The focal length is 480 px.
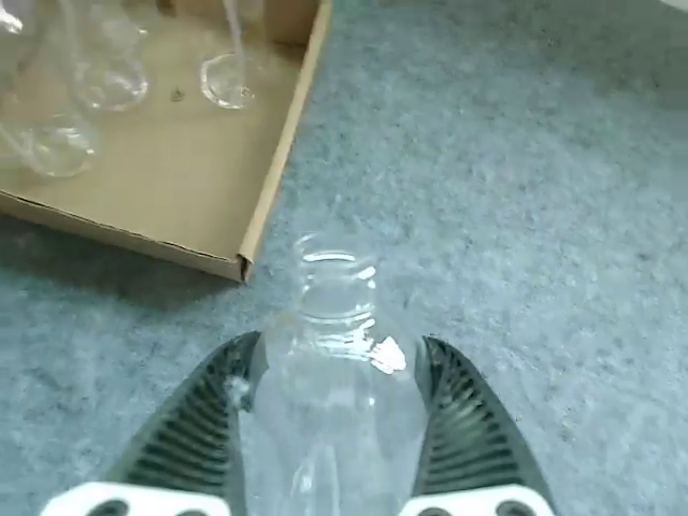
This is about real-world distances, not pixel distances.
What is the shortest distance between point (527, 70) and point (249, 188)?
0.204 metres

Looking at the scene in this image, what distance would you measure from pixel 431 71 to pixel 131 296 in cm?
22.1

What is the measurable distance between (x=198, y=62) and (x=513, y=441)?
0.264 metres

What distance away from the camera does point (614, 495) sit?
0.245m

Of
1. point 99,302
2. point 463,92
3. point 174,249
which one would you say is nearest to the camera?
point 174,249

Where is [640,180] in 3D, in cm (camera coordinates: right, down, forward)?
(18.3, -5.1, 31.4)

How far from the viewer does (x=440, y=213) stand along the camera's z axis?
0.278 m

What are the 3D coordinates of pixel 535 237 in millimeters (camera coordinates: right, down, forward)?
(106, -13, 285)

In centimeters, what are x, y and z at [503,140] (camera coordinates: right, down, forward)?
(9.2, -7.4, 30.3)

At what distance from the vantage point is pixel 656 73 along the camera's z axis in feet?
1.141

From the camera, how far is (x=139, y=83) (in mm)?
264

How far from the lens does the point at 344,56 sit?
0.981 ft

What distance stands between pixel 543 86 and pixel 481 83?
0.045 metres

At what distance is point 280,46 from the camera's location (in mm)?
288

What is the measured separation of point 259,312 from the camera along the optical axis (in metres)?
0.240

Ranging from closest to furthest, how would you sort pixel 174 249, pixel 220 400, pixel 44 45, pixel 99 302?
1. pixel 220 400
2. pixel 174 249
3. pixel 99 302
4. pixel 44 45

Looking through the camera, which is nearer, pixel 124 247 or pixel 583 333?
pixel 124 247

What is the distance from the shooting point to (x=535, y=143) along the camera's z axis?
1.008 feet

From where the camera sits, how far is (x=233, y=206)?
25.3 cm

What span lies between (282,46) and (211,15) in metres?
0.043

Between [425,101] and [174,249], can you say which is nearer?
[174,249]

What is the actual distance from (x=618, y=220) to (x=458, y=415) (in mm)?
256

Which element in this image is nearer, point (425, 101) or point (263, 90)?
point (263, 90)
